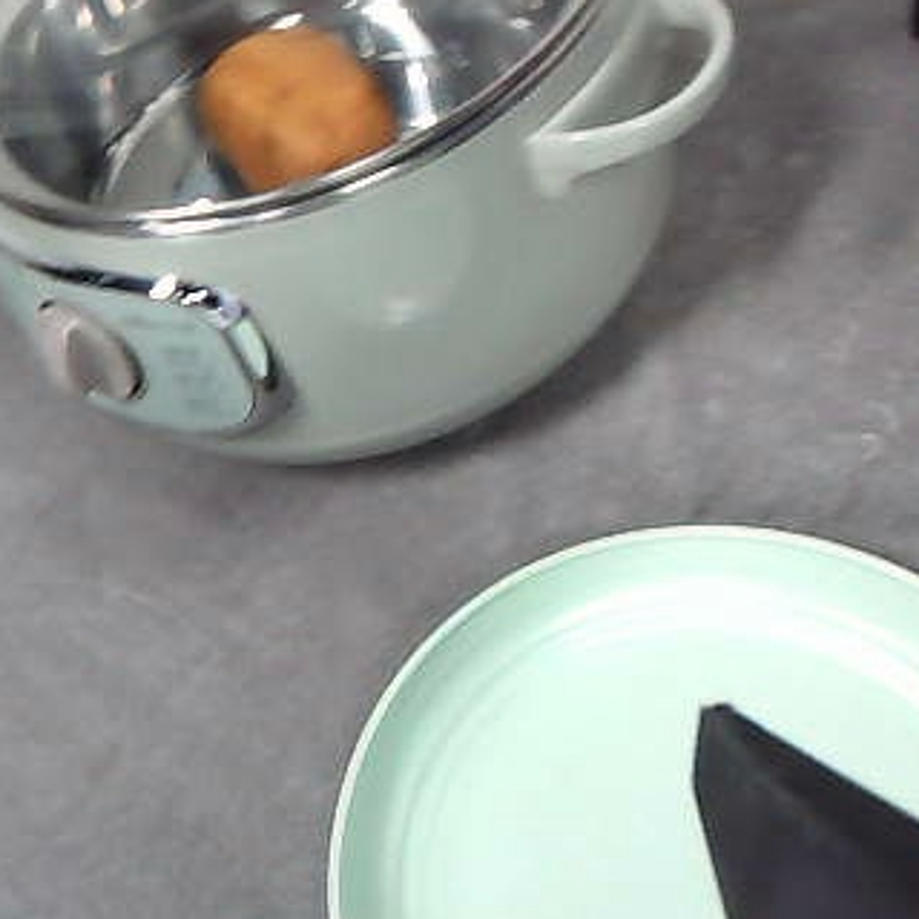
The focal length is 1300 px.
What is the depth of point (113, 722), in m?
0.43
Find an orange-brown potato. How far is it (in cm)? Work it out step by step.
Location: (294, 107)
Endpoints: (213, 143), (364, 67)
Span in the image = √((364 − 213)² + (143 − 67)²) = 169 px
Physical span ≈ 6.3 cm
Depth = focal length × physical span / span in the image = 1300 × 6.3 / 169 = 48.5 cm
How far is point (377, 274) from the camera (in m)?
0.37
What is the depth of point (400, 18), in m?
0.51
